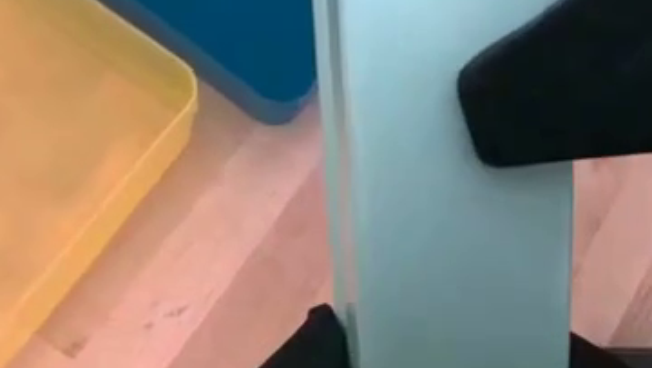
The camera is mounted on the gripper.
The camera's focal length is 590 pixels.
**Question:** what depth is the pale mint-green stapler at column 444, row 169 at
Answer in centimeters. Format: JSON
**Answer:** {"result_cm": 7.3}

**Question:** Give me the depth of the surface at column 415, row 20. Answer in centimeters. Format: JSON
**Answer:** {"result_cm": 7.1}

**Question:** Which is closer to where the photo was taken from, the surface at column 401, row 336 or the surface at column 26, row 225? Format: JSON
**Answer:** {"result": "surface at column 401, row 336"}

**Question:** Could you check if the surface at column 593, row 93 is closer to the camera than 4 cm? Format: JSON
**Answer:** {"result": false}

**Question:** Distance of the surface at column 627, row 115 from the lens in centimeters? Format: JSON
**Answer:** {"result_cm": 6.3}

**Question:** How far away does the surface at column 598, row 147 sit from the point where this was shot in centimeters? Format: JSON
**Answer:** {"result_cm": 6.6}

**Question:** What depth does the camera see the surface at column 551, row 338 at in centimeters? Format: JSON
**Answer:** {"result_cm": 7.4}

